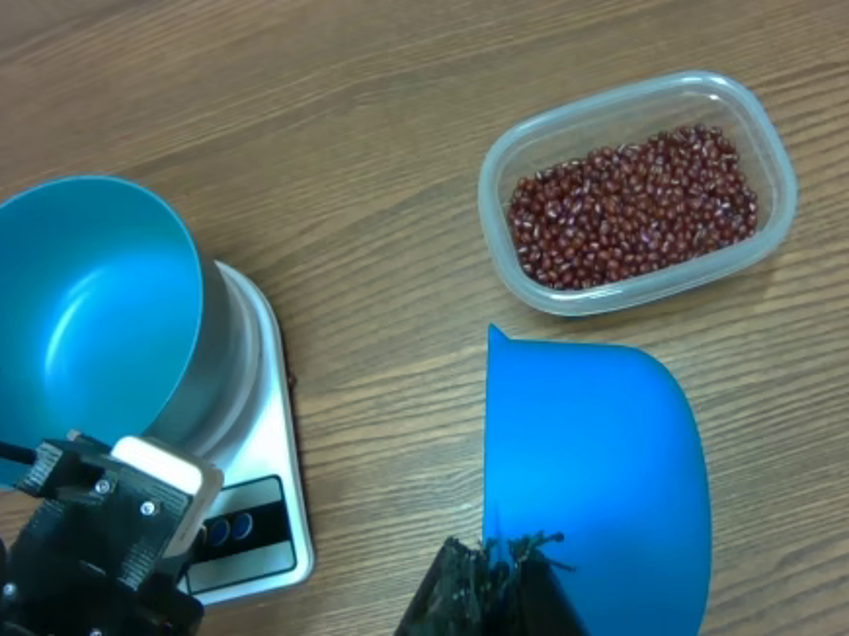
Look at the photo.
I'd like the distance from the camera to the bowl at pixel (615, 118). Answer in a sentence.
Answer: Seen from the camera, the bowl at pixel (615, 118) lies at a depth of 35.9 centimetres.
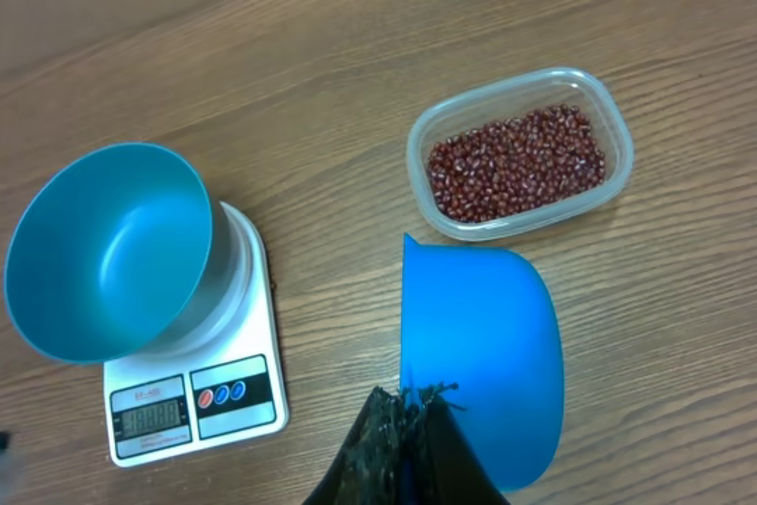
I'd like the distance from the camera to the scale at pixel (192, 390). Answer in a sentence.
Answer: Seen from the camera, the scale at pixel (192, 390) lies at a depth of 37.3 centimetres.
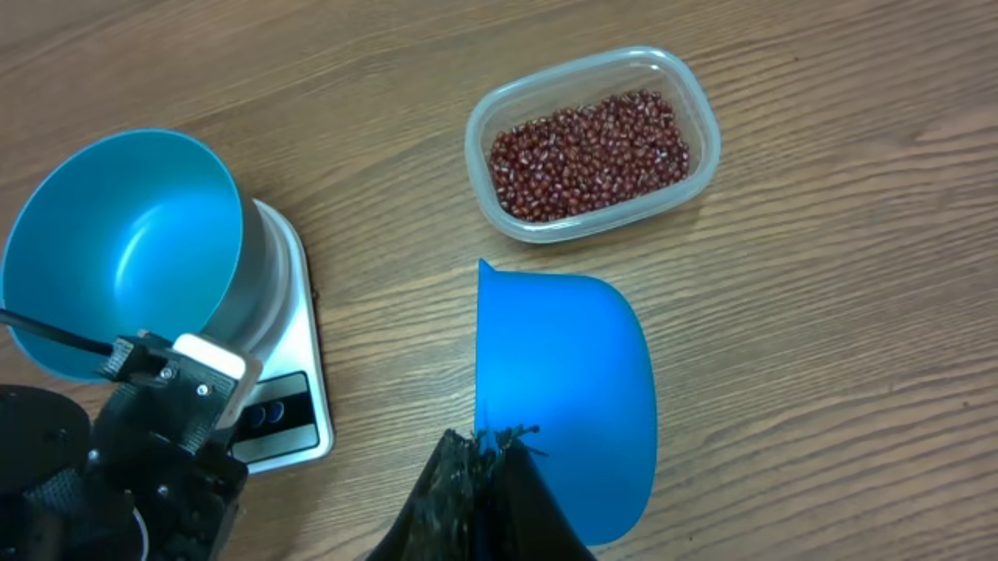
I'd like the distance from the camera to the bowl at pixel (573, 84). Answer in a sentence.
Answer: Seen from the camera, the bowl at pixel (573, 84) lies at a depth of 35.6 centimetres.
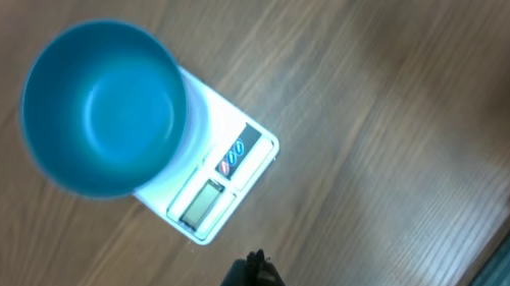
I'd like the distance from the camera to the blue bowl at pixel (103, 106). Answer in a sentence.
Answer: Seen from the camera, the blue bowl at pixel (103, 106) lies at a depth of 37.1 centimetres.
